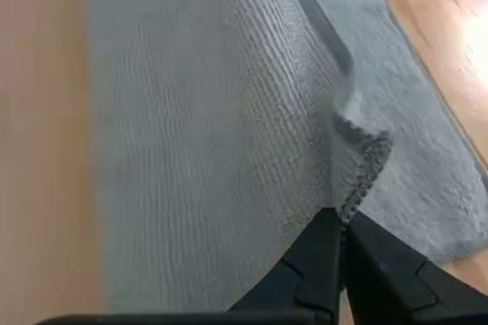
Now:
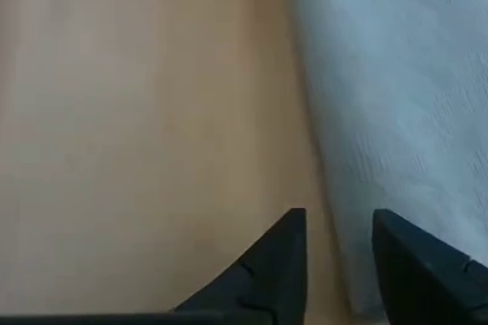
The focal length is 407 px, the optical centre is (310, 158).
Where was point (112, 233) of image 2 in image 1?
[69, 297]
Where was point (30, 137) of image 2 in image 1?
[2, 240]
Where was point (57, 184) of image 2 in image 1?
[25, 271]
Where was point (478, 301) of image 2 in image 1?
on the gripper
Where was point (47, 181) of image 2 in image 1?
[18, 270]
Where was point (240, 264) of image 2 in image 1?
on the gripper
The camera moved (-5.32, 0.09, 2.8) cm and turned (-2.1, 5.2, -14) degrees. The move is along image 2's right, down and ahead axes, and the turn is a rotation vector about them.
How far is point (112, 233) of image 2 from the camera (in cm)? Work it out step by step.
Match in image 1: (69, 297)
Lens distortion: small
With the camera's turn undone = (69, 297) rotated by (2.1, -5.2, 14) degrees = (-8, 219)
Disparity in x = -8 - 112 = -120 px
Pixels from centre = -8 - 310 = -318 px
Depth = (focal length × move right - pixels from centre × move ahead) / disparity = (407 × (-5.32) - (-318) × 2.8) / (-120) = (-2165.24 - (-890.4)) / (-120) = -1274.84 / (-120) = 10.6 cm
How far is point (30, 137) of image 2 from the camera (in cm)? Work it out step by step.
Match in image 1: (2, 240)
Lens distortion: small
With the camera's turn undone = (2, 240) rotated by (2.1, -5.2, 14) degrees = (-69, 143)
Disparity in x = -69 - 30 = -99 px
Pixels from centre = -69 - 310 = -379 px
Depth = (focal length × move right - pixels from centre × move ahead) / disparity = (407 × (-5.32) - (-379) × 2.8) / (-99) = (-2165.24 - (-1061.2)) / (-99) = -1104.04 / (-99) = 11.2 cm
